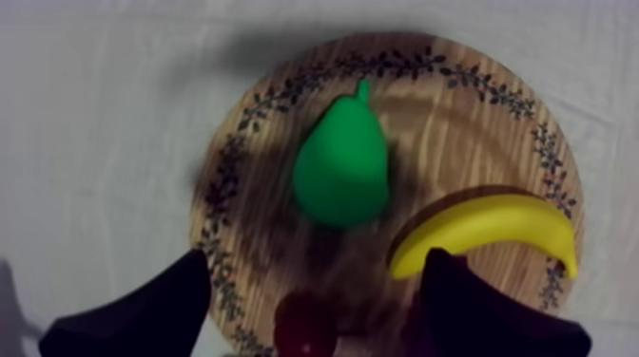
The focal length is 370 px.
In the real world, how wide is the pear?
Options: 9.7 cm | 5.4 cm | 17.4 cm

5.4 cm

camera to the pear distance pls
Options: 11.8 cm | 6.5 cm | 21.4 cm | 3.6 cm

21.4 cm

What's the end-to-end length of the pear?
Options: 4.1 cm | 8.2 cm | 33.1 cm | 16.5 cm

8.2 cm

